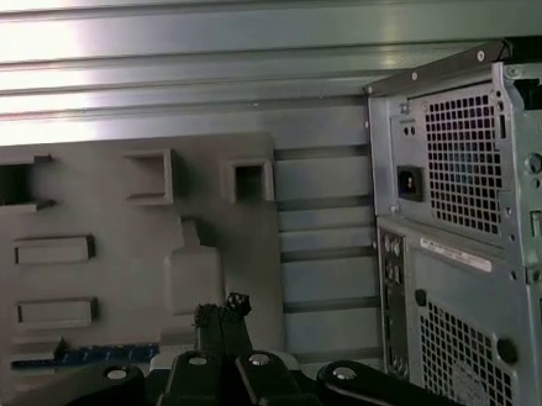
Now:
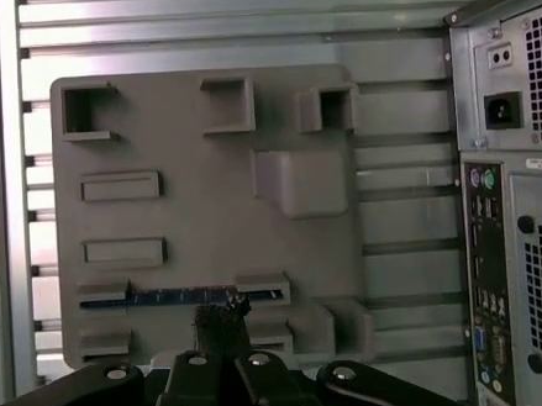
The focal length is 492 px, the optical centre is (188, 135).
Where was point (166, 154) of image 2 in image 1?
[97, 219]
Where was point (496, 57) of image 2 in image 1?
[406, 130]
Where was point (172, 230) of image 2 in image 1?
[101, 290]
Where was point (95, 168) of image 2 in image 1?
[29, 233]
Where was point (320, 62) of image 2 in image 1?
[245, 129]
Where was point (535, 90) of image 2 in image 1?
[432, 170]
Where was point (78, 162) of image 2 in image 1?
[12, 228]
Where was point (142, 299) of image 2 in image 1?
[71, 358]
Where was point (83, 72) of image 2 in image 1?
[21, 140]
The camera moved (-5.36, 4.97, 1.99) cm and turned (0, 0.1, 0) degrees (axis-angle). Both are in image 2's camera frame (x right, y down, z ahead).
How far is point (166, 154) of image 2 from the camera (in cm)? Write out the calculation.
In image 1: (97, 219)
Lens distortion: small
With the camera's turn undone = (97, 219) rotated by (0, -0.1, 0) degrees = (96, 219)
Shift in x = 96 - 166 = -70 px
Pixels from centre = 96 - 188 = -92 px
Depth = (focal length * move right - pixels from centre * move ahead) / shift = (492 * (-5.36) - (-92) * 1.99) / (-70) = (-2637.12 - (-183.08)) / (-70) = -2454.04 / (-70) = 35.1 cm
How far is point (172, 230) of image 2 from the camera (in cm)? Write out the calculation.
In image 1: (101, 290)
Lens distortion: small
With the camera's turn undone = (101, 290) rotated by (0, -0.1, 0) degrees = (100, 290)
Shift in x = 100 - 172 = -72 px
Pixels from centre = 100 - 188 = -88 px
Depth = (focal length * move right - pixels from centre * move ahead) / shift = (492 * (-5.36) - (-88) * 1.99) / (-72) = (-2637.12 - (-175.12)) / (-72) = -2462 / (-72) = 34.2 cm
